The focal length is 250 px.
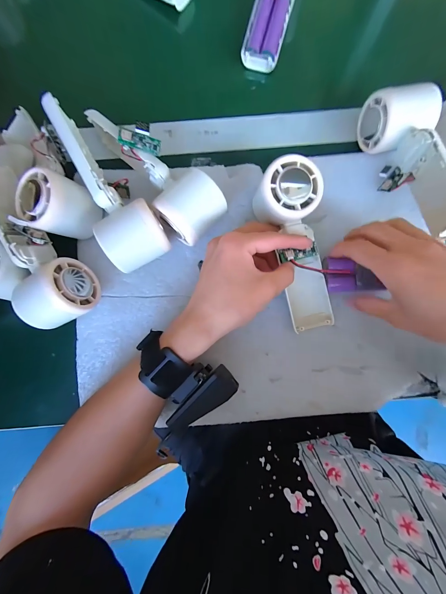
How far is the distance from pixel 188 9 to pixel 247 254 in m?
0.37

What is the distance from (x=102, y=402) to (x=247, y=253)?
18.2 centimetres

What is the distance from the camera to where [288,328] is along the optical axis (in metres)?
0.27

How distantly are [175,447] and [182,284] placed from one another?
34.3 centimetres

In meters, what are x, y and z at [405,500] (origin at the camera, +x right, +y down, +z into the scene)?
(0.140, 0.157, 0.191)

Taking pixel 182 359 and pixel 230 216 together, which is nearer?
pixel 182 359

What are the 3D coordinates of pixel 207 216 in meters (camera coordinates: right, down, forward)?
(-0.015, -0.076, 0.235)

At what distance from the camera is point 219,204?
23.6 centimetres

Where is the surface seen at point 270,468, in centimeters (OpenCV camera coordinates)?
(5.1, 18.4, 26.6)

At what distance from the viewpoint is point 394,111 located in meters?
0.24

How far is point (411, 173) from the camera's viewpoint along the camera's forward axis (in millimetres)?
263

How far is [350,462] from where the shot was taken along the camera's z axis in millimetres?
229

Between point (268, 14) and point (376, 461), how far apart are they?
492 millimetres

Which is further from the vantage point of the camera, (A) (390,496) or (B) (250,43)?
(B) (250,43)

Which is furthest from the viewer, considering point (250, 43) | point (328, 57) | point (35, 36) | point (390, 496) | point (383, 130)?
point (328, 57)

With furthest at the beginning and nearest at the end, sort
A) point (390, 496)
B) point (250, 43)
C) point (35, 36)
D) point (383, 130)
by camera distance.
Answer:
point (35, 36), point (250, 43), point (383, 130), point (390, 496)

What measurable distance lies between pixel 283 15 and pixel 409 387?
0.44 m

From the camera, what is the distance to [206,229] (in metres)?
0.24

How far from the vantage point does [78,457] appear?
208 millimetres

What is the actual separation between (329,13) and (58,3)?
0.59m

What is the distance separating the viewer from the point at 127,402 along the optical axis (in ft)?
0.71

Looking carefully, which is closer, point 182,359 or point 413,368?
point 182,359

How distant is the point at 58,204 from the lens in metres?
0.22
